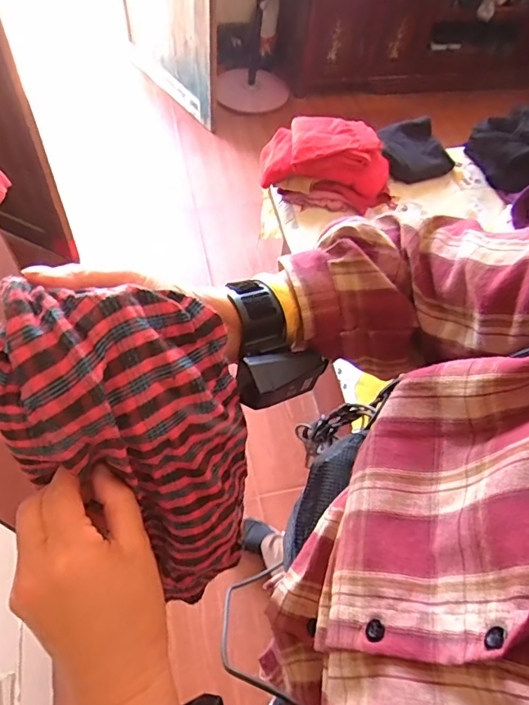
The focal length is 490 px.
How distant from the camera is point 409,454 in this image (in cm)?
29.6

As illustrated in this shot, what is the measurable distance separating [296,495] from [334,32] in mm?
2095

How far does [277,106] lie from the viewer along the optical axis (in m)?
2.481

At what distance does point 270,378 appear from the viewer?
0.336 m

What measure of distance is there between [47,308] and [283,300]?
0.168m

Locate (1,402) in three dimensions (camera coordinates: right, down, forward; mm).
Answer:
(-138, 26, 254)

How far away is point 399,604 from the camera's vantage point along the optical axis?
0.251 metres

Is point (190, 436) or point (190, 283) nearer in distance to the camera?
point (190, 436)

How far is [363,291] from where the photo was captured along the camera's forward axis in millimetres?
365

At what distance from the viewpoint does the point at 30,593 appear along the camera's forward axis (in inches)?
9.55

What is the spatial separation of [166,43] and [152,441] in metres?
2.369

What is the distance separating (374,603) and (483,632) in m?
0.058

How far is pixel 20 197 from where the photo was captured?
1.604 meters

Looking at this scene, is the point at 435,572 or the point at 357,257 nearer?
the point at 435,572

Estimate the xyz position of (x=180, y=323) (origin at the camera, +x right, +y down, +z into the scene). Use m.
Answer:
(-0.050, -0.018, 0.289)

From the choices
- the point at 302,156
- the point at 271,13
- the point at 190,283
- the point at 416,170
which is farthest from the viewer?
the point at 271,13

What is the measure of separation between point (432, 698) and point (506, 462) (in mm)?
115

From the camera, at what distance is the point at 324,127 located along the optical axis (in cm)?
132.6

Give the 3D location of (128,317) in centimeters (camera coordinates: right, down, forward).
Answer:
(-7.3, -1.9, 25.9)

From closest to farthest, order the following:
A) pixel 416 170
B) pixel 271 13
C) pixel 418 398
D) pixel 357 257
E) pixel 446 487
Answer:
1. pixel 446 487
2. pixel 418 398
3. pixel 357 257
4. pixel 416 170
5. pixel 271 13

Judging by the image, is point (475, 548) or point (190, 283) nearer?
point (475, 548)

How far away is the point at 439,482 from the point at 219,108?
2399mm

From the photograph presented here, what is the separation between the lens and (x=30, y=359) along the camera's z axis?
0.234 metres
